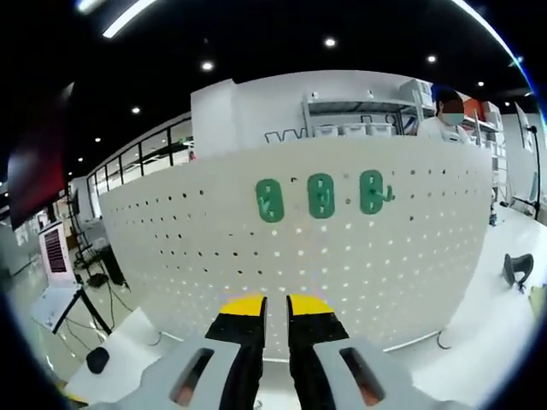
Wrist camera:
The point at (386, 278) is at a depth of 7.2 inches.
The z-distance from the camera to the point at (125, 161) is 136.1 inches.
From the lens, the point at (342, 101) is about 66.5 inches away.
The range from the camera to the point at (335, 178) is 6.5 inches.
